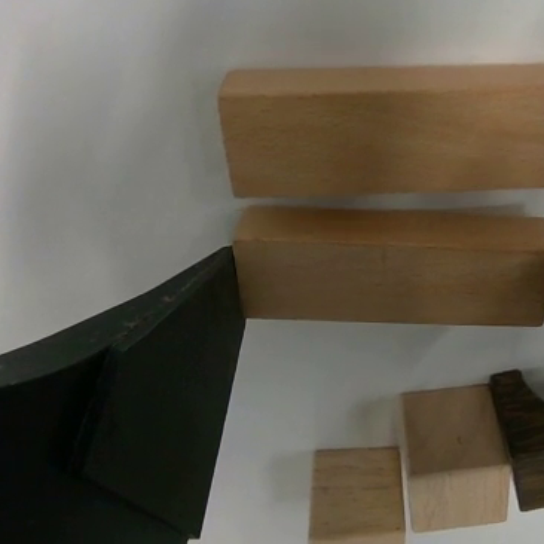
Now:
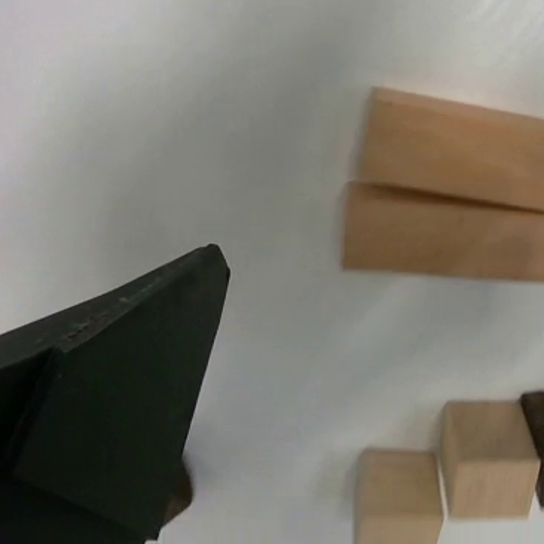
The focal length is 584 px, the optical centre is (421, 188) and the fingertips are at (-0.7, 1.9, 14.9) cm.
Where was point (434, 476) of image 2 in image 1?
[397, 478]
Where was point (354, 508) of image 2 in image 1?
[310, 515]
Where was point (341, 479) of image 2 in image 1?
[293, 481]
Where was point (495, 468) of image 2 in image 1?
[454, 480]
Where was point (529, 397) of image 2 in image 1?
[500, 380]
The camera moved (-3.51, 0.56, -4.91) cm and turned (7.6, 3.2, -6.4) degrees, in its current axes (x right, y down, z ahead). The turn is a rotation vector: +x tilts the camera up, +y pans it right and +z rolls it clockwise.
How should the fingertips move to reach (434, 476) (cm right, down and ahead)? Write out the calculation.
Match in image 1: (397, 478)
Lens distortion: small
Without the rotation = (397, 478) rotated by (-7.6, -3.2, 6.4) degrees = (321, 577)
Parallax in x = 321 - 434 = -113 px
Pixels from centre = 321 - 421 = -100 px
Depth = (focal length · move right - pixels from centre · move ahead) / parallax = (584 · (-3.51) - (-100) · (-4.91)) / (-113) = (-2049.84 - 491) / (-113) = -2540.84 / (-113) = 22.5 cm
Right of the camera = (x - centre x) · depth / focal length = (434 - 421) · 22.5 / 584 = 0.5 cm
Down from the camera = (y - centre y) · depth / focal length = (476 - 188) · 22.5 / 584 = 11.1 cm
From the fingertips = (right, down, depth) - fingertips = (0.5, 11.1, 22.5) - (-0.7, 1.9, 14.9) = (1.2, 9.2, 7.6) cm
Is that point where the fingertips would close? no
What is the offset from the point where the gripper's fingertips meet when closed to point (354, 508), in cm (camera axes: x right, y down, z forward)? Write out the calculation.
Match in image 1: (310, 515)
Lens distortion: small
Without the rotation = (310, 515) rotated by (-7.6, -3.2, 6.4) degrees = (220, 613)
Parallax in x = 220 - 354 = -134 px
Pixels from centre = 220 - 421 = -201 px
Depth = (focal length · move right - pixels from centre · move ahead) / parallax = (584 · (-3.51) - (-201) · (-4.91)) / (-134) = (-2049.84 - 986.91) / (-134) = -3036.75 / (-134) = 22.7 cm
Right of the camera ≈ -2.6 cm
Down from the camera ≈ 12.6 cm
From the fingertips = (right, down, depth) - fingertips = (-2.6, 12.6, 22.7) - (-0.7, 1.9, 14.9) = (-1.9, 10.7, 7.8) cm
Is that point where the fingertips would close? no
